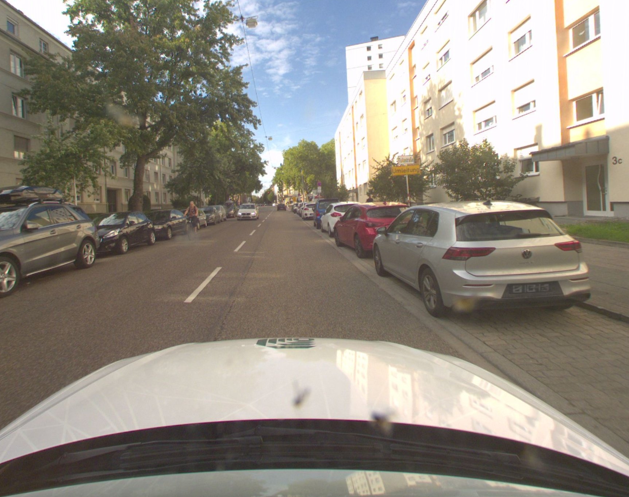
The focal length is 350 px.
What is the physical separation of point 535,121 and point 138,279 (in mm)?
16790

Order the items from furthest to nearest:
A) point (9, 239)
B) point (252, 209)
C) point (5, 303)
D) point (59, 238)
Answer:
point (252, 209) → point (59, 238) → point (9, 239) → point (5, 303)

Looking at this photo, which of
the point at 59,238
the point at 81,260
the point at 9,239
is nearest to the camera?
the point at 9,239

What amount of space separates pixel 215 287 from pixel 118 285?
1979 mm

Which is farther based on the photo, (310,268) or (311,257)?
(311,257)

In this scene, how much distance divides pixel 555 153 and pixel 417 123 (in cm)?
1980

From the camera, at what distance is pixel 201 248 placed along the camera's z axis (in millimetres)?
12429

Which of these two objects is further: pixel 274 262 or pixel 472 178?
pixel 472 178

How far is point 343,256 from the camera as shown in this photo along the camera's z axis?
33.2 ft

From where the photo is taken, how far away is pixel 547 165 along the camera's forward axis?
15.4m

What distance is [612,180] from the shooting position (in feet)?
41.0

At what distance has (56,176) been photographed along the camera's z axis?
1532 centimetres

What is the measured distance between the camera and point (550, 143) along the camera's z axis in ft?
49.4

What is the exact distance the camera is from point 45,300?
19.4 feet

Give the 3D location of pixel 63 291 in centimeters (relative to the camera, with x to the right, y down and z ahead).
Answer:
(-475, 80, 636)

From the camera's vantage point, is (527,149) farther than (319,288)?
Yes

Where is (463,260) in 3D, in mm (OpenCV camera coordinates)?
(1694, 118, 4366)

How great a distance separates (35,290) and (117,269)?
2208 millimetres

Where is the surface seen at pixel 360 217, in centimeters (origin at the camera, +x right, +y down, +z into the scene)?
(120, -88, 988)

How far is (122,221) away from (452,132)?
22027mm

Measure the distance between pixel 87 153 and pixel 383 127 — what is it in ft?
104

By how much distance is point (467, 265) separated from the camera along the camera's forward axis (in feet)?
14.3

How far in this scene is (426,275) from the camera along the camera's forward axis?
197 inches
